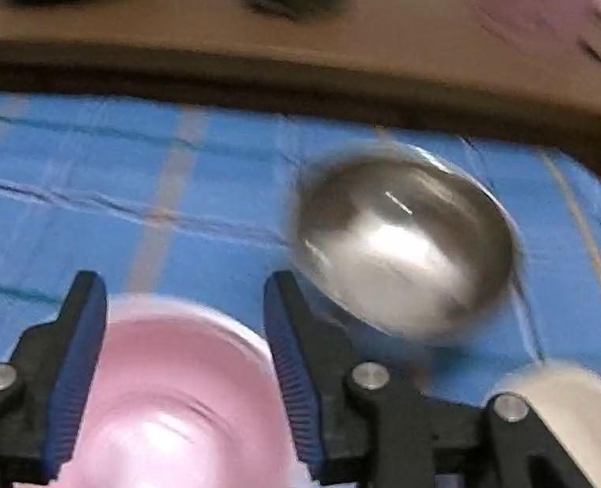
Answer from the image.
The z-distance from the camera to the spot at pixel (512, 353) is 26.5 centimetres.
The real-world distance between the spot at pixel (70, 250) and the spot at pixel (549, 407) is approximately 28.4 centimetres.
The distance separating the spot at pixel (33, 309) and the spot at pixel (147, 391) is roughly 9.5 centimetres.
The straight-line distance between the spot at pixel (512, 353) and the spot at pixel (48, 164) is 33.6 centimetres.
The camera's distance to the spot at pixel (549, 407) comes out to 21.7 centimetres.
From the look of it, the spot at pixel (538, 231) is 33.6 centimetres from the camera.
